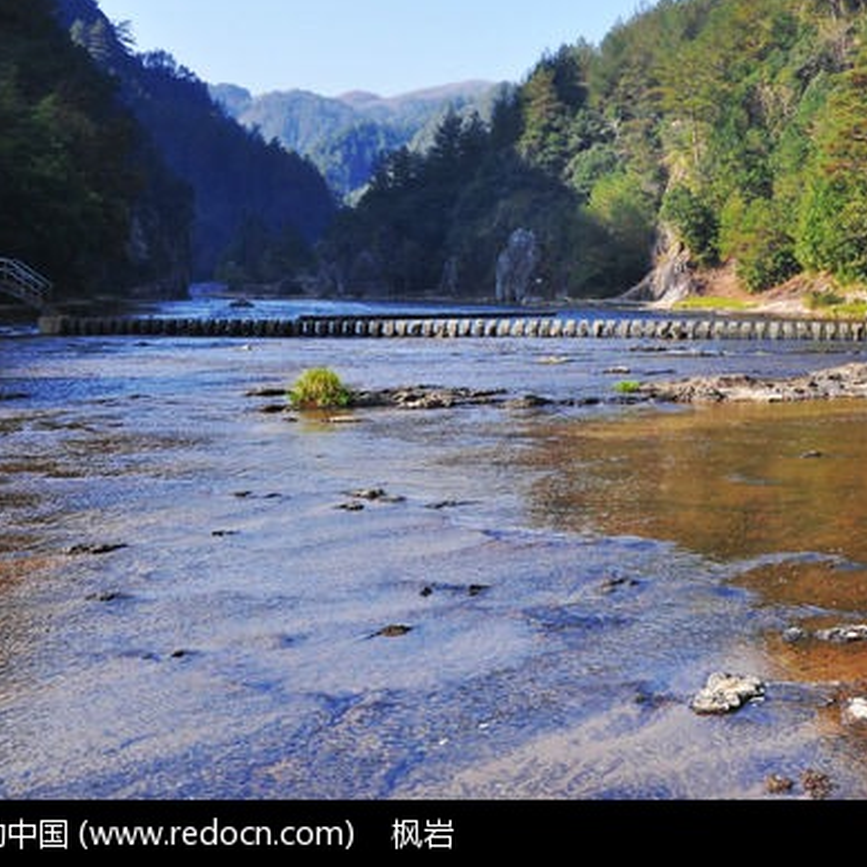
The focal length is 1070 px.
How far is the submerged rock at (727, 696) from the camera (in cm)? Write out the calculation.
Endpoints: (693, 694), (765, 694)
Physical size ≈ 36.3 cm
Apparent size = 765 - 693 = 72 px
Distance from the camera = focal length * physical size / apparent size = 1070 * 36.3 / 72 = 539.5 cm
